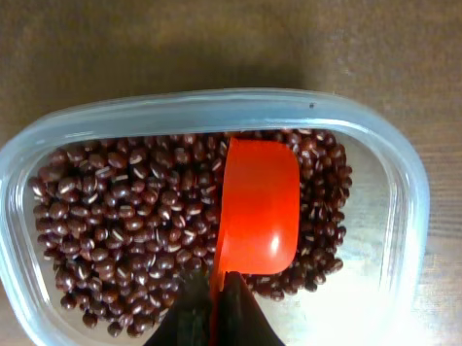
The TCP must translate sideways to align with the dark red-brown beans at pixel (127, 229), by 39 mm left.
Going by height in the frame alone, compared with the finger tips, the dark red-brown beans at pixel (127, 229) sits higher.
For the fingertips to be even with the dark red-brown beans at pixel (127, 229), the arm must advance 37 mm.
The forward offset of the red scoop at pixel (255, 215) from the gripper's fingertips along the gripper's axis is 20 mm.
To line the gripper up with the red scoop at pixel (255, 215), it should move 12 mm right and 12 mm up.
